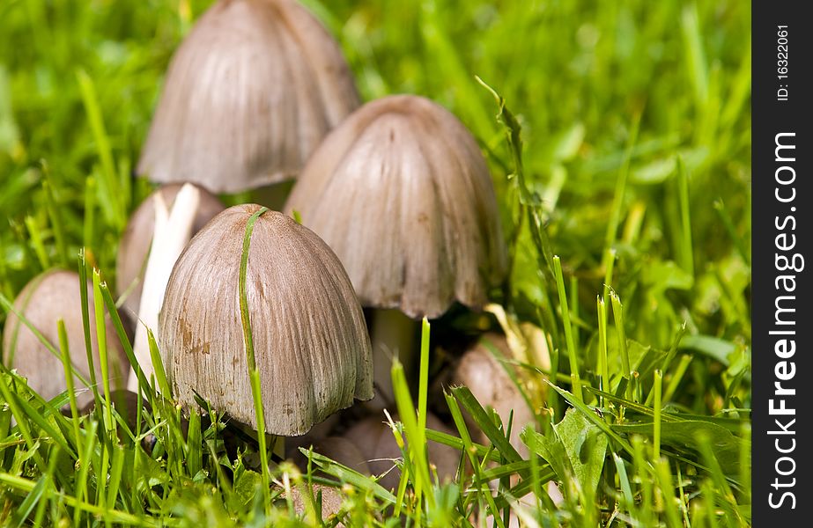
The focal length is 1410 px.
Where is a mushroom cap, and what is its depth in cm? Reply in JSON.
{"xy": [278, 317], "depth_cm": 26.7}
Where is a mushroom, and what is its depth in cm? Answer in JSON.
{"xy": [403, 216], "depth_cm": 30.9}
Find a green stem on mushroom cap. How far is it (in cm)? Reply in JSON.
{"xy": [251, 360], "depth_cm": 26.4}
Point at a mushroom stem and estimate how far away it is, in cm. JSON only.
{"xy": [162, 268], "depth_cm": 31.0}
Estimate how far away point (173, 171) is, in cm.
34.9
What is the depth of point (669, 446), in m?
0.29
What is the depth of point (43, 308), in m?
0.31
